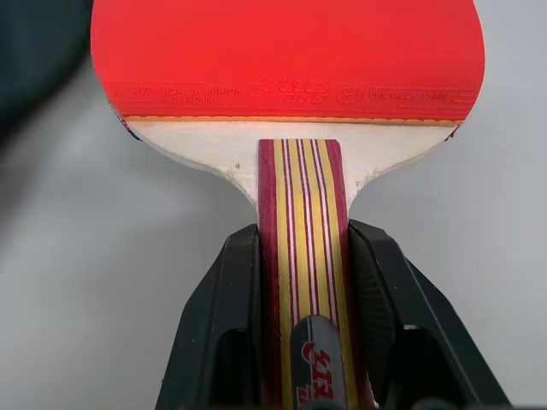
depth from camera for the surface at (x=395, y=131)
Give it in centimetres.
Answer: ~11.1 centimetres
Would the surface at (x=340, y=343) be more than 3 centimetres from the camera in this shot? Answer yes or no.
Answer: Yes
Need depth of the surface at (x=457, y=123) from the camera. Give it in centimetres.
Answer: ~11.6 centimetres
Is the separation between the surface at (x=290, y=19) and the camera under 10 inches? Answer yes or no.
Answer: Yes
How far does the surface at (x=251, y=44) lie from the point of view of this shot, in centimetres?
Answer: ~10.9 centimetres
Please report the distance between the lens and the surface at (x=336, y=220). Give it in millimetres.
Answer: ~87 millimetres
